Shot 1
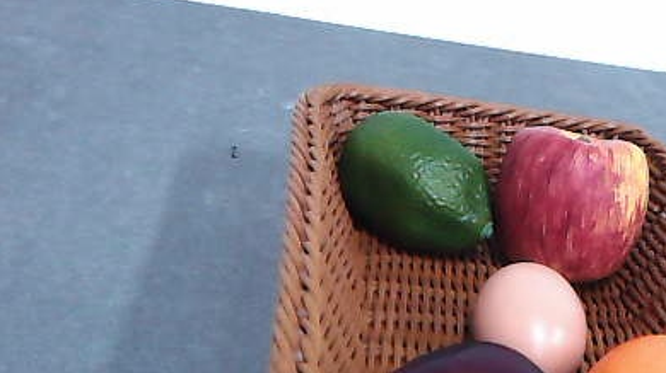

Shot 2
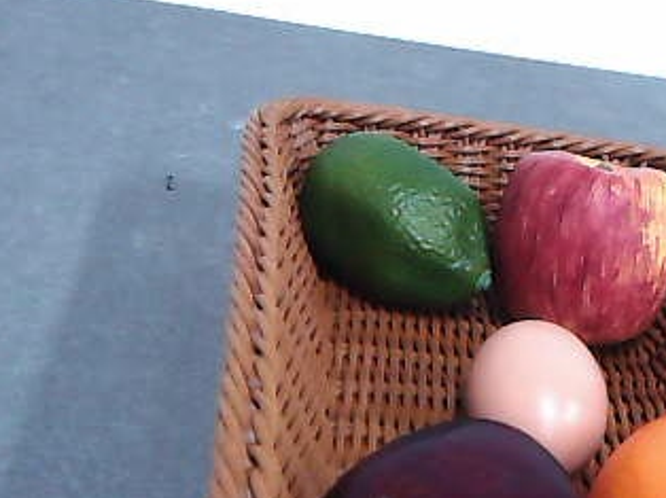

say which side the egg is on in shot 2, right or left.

right

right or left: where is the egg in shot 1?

right

